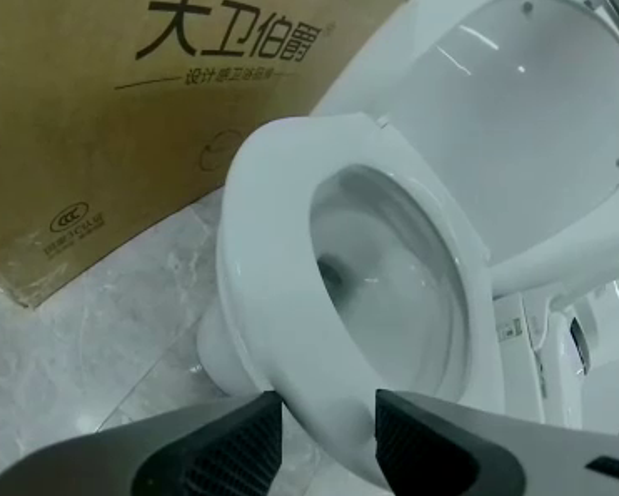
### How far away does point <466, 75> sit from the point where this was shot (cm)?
28.8

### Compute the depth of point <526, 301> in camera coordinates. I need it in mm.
560

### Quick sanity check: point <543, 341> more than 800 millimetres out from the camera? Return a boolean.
False

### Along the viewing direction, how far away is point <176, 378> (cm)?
38.9

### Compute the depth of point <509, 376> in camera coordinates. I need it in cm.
44.8

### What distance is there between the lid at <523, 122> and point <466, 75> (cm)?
10.7

